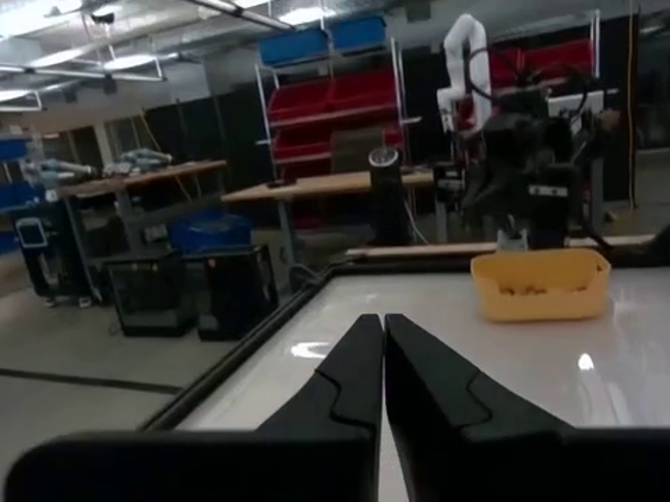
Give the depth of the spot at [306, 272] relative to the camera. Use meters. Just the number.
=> 0.78
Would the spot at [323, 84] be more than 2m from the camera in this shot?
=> Yes
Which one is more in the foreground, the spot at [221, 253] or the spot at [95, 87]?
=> spot at [221, 253]
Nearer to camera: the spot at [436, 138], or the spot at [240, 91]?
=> spot at [436, 138]
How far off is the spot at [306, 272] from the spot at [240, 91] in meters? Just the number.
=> 4.07
